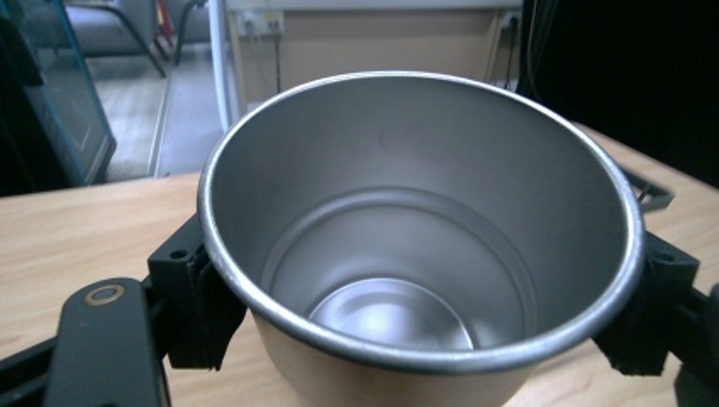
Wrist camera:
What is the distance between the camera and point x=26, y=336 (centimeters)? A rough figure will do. Looks like 25 centimeters.
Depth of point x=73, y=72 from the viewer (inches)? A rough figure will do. Approximately 55 inches.
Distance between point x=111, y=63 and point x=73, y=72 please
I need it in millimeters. Best guess: 2003 millimeters.
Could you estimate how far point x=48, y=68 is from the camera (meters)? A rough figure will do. I'd estimate 1.21 meters.
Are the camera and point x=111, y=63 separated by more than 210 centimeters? Yes
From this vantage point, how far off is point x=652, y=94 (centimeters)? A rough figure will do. About 107 centimeters from the camera.
